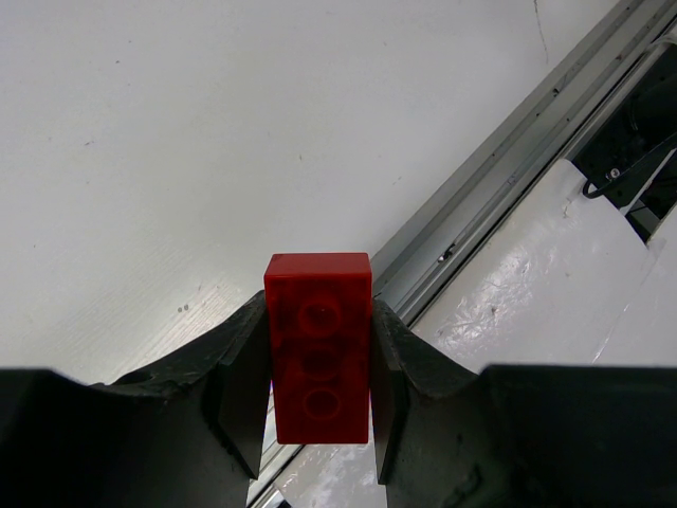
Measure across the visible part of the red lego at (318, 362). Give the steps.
True size: about 6.4 cm
Edges: (318, 253), (318, 443)
Size in the image = 443 - 253 = 190 px
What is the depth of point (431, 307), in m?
0.368
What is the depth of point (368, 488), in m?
0.335
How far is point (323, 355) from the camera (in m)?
0.130
